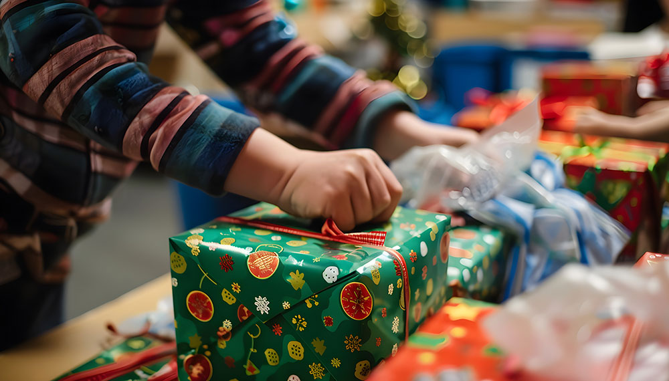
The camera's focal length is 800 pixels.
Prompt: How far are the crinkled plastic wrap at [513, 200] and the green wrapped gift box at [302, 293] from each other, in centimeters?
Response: 42.6 cm

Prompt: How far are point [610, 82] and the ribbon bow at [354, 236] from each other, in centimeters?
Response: 85.8 cm

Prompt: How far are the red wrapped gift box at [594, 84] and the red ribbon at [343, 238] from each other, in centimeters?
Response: 87.6 cm

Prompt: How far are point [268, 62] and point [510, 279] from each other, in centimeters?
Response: 48.3 cm

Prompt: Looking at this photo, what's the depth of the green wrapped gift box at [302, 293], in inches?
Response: 34.1 in

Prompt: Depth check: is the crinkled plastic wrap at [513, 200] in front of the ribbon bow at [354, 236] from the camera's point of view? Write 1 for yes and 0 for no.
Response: 0

